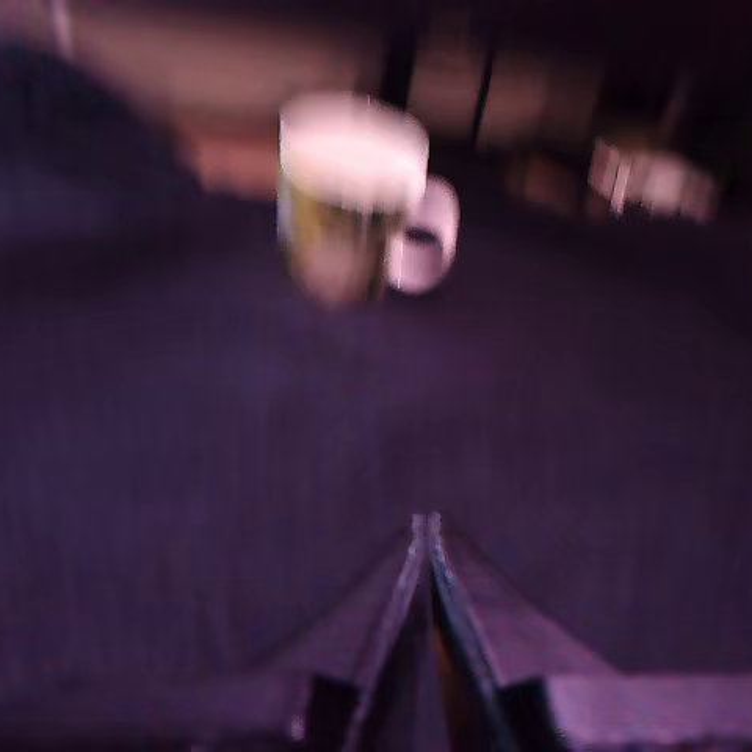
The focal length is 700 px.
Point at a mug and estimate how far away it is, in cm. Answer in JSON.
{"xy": [365, 226], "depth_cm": 38.8}
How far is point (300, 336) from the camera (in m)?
0.356
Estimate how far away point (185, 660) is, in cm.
21.9
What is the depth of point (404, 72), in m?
0.621
